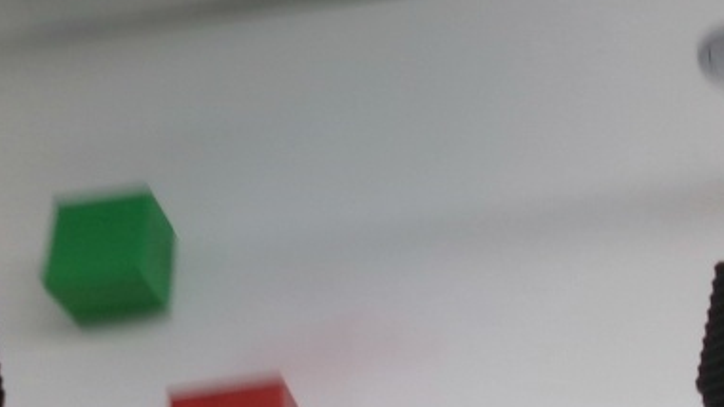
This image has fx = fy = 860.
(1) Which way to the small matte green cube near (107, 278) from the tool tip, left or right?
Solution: Left
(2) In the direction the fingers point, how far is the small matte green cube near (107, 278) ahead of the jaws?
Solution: 11in
